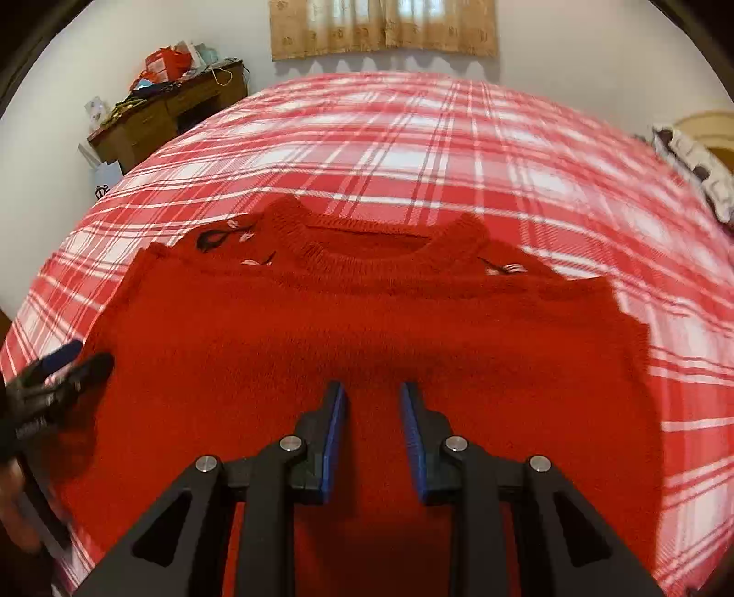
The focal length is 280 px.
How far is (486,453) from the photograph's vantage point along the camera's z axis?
7.0cm

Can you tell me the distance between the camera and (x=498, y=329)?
0.14m

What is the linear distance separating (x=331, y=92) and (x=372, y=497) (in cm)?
77.9

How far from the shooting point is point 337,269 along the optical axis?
172 millimetres

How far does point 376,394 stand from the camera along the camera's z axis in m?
0.12

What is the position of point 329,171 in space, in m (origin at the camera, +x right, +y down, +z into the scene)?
(-0.041, -0.146, 0.258)

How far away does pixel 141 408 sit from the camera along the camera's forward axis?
11.7 cm

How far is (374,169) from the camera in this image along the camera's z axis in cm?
25.6

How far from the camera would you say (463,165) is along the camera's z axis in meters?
0.26

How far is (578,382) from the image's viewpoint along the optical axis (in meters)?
0.12

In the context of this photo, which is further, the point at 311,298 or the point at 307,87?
the point at 307,87

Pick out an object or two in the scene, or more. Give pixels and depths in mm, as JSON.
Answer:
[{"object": "red knitted sweater", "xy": [367, 349], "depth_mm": 134}]

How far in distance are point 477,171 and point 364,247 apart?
0.17m

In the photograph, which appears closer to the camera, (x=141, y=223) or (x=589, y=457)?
(x=589, y=457)

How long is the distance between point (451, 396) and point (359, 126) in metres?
0.38

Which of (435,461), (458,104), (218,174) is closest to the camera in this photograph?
(435,461)

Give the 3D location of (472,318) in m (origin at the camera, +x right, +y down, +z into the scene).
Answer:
(0.055, 0.001, 0.144)

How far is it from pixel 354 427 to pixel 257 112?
69.1 centimetres
